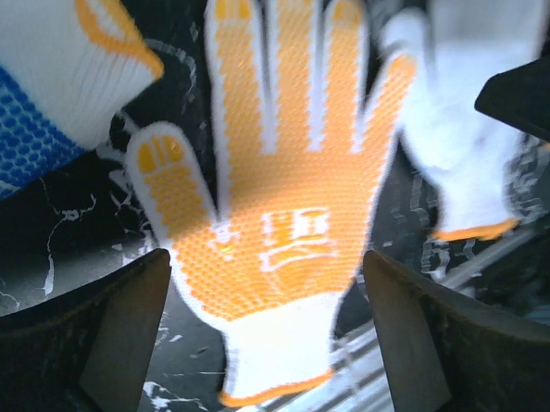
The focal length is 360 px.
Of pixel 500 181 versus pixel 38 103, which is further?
pixel 500 181

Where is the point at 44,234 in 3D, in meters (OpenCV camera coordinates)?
(-0.103, 0.013, 0.159)

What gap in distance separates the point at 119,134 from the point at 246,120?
0.061 meters

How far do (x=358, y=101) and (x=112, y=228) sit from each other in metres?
0.150

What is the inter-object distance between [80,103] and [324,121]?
12.4cm

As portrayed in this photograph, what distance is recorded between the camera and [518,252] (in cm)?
32.4

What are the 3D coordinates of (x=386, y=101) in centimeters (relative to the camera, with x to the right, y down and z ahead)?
(6.6, -6.2, 21.8)

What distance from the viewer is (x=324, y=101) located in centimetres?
20.1

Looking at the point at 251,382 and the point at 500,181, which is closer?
the point at 251,382

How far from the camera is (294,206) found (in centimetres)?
20.7

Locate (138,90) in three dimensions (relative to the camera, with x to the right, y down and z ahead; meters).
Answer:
(-0.058, -0.049, 0.153)

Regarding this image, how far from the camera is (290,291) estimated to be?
0.705 feet

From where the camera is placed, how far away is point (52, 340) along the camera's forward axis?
0.070 m

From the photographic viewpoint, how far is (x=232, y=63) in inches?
6.84

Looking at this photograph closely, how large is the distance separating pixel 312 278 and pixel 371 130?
0.314 feet

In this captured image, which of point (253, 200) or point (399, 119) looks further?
point (399, 119)

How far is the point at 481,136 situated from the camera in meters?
0.260

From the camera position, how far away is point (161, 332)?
0.193m

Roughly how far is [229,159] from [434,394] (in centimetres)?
13.5

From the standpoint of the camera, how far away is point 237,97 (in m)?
0.178

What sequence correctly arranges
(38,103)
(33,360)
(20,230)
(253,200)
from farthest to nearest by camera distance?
(253,200) → (20,230) → (38,103) → (33,360)

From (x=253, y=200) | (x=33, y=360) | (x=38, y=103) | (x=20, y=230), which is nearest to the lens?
(x=33, y=360)

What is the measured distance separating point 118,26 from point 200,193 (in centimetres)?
8.0
